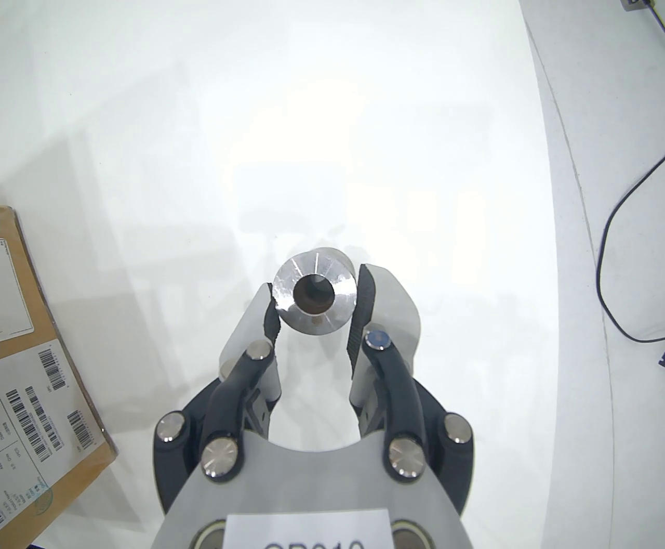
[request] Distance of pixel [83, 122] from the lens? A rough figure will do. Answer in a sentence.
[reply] Measured from the camera, pixel [83, 122] is 6 in away.
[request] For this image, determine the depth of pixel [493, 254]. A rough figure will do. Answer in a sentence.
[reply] From the lens, pixel [493, 254] is about 6 in away.
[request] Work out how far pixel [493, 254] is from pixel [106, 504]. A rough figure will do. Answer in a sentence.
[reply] The actual distance between pixel [493, 254] and pixel [106, 504] is close to 16 in.
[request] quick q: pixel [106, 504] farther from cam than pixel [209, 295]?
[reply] Yes.
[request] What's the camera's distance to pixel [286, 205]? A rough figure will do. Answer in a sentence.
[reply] From the viewpoint of this photo, pixel [286, 205] is 6 in away.
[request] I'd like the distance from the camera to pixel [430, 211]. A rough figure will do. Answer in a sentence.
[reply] The estimated depth of pixel [430, 211] from the camera is 6 in.
